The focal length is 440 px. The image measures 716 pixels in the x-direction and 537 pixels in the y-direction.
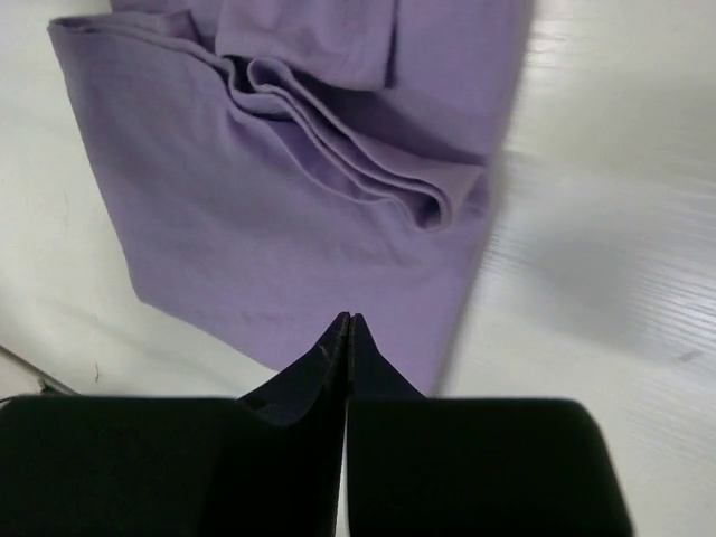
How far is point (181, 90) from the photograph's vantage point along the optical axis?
0.223m

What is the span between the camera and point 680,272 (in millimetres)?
167

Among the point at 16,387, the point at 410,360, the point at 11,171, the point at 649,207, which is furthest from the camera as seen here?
the point at 16,387

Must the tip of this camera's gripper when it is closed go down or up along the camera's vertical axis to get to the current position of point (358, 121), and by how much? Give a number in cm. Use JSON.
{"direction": "up", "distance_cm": 8.2}

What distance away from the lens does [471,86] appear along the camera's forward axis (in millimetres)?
171

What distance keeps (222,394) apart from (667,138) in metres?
0.361

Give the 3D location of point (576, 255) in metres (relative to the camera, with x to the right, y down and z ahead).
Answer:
(0.087, -0.004, 0.183)

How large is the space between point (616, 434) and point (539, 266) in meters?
0.097

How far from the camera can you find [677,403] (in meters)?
0.191

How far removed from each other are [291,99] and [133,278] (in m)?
0.213

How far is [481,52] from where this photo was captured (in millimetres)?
163

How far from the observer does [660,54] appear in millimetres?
140

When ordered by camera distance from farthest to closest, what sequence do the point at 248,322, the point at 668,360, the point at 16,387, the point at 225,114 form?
the point at 16,387 > the point at 248,322 > the point at 225,114 > the point at 668,360

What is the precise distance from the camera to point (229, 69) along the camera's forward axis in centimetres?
19.1

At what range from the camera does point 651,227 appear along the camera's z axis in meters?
0.165

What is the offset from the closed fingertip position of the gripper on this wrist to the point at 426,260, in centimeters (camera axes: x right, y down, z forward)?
(3.3, -2.1, 5.3)

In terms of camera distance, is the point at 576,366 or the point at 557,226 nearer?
the point at 557,226

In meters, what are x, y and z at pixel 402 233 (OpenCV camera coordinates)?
(0.015, -0.014, 0.199)

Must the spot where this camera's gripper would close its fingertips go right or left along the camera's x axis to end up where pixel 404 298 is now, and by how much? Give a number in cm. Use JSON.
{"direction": "right", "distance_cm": 2.4}

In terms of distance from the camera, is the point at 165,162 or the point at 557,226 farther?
the point at 165,162

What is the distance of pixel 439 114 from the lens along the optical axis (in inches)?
7.14

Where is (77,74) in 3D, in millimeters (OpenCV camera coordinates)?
(-164, -108, 246)

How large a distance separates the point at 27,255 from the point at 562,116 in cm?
50.3

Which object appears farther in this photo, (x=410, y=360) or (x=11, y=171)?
(x=11, y=171)

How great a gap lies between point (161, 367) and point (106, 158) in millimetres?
218

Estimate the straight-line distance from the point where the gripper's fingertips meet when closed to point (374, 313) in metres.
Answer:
0.084

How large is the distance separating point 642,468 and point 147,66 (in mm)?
323
